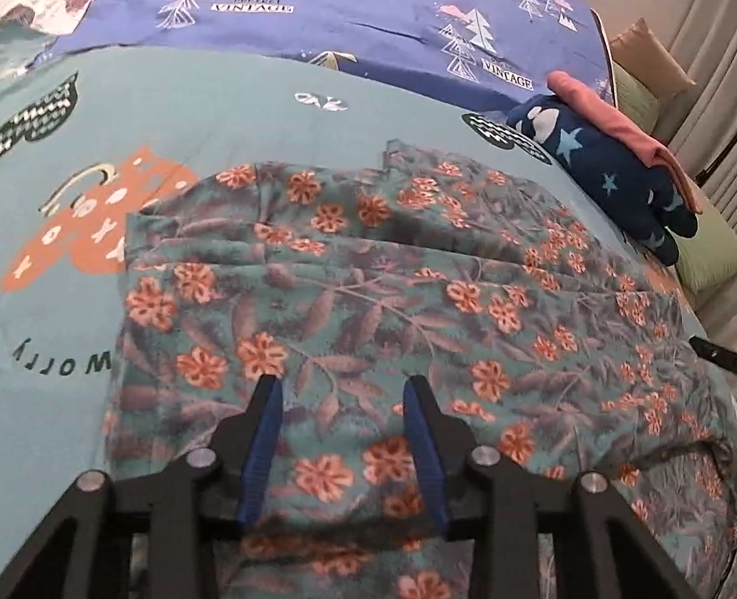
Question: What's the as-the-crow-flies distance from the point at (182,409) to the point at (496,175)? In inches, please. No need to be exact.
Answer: 11 inches

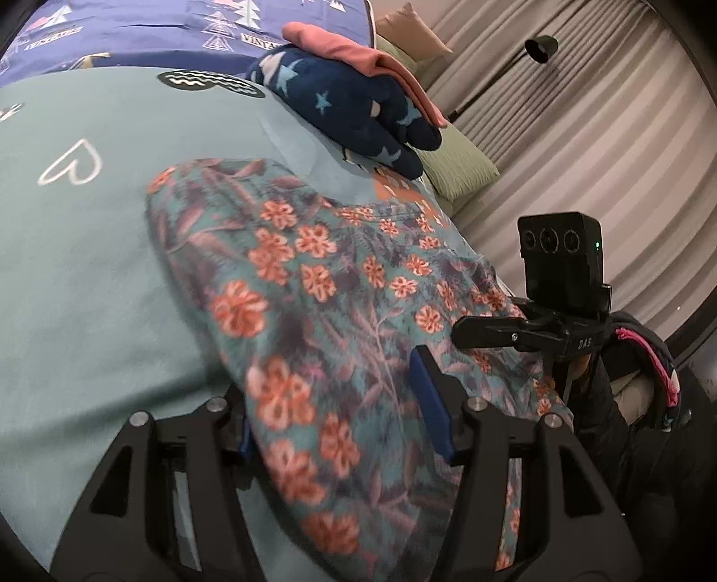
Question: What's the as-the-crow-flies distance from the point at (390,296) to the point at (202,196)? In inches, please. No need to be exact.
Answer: 4 inches

